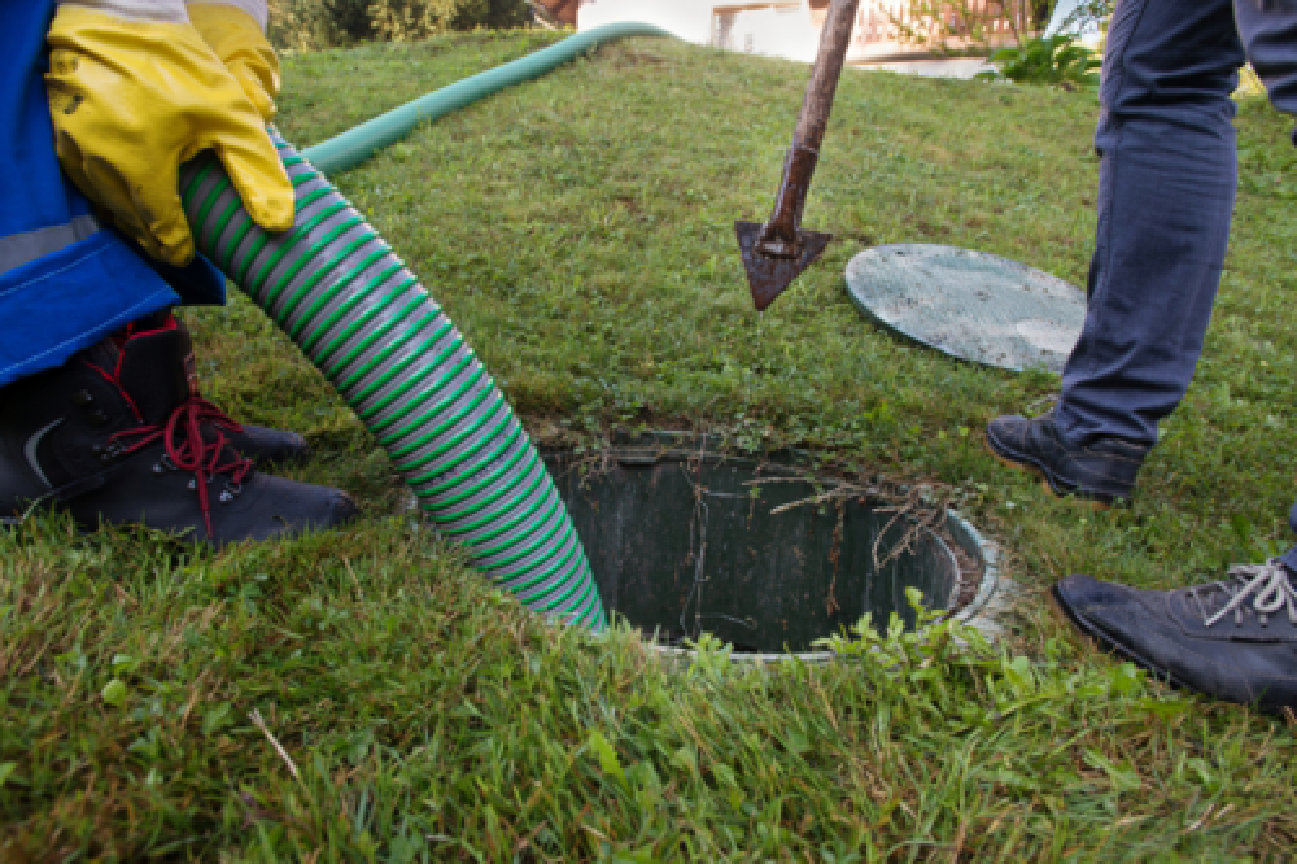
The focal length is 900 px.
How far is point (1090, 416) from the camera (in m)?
1.175
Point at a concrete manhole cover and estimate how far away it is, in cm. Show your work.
Position in the image: (968, 304)
Opposite edges: (846, 273), (1080, 333)
Span in pixels = sqrt((1080 - 846)^2 + (333 - 273)^2) = 242 px
Real span: about 50.4 cm
Distance = focal length * real span / span in pixels = 900 * 50.4 / 242 = 187.4 cm
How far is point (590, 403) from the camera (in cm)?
141.8
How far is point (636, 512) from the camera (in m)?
1.464
